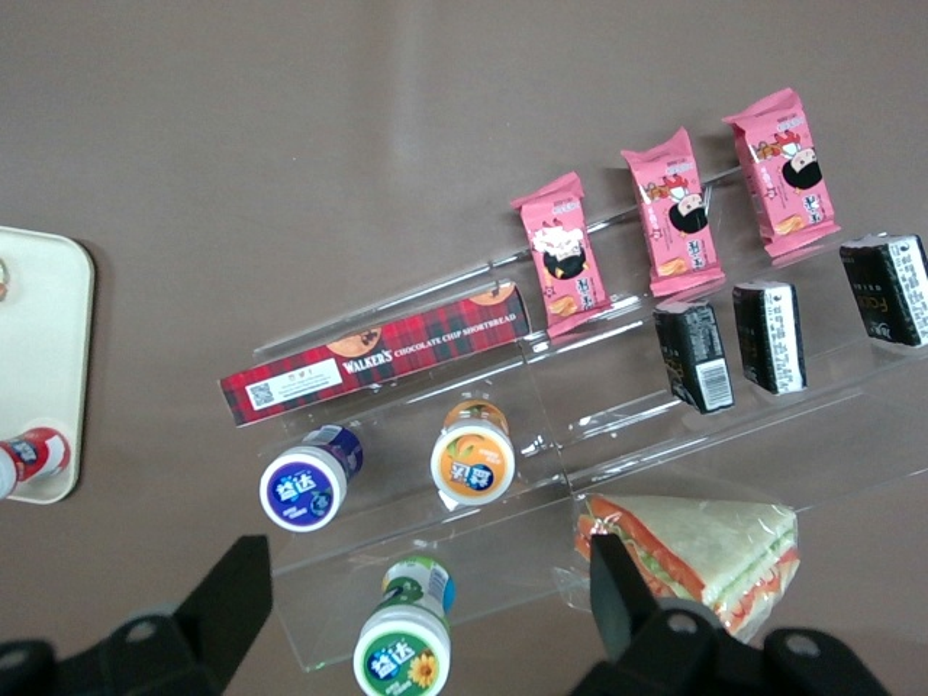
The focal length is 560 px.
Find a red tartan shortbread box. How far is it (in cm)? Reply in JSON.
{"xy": [374, 360], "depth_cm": 41.5}
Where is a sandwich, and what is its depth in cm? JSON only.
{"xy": [702, 560], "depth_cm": 29.7}
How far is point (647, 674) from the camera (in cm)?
7.9
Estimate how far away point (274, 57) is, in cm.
50.3
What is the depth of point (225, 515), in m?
0.553
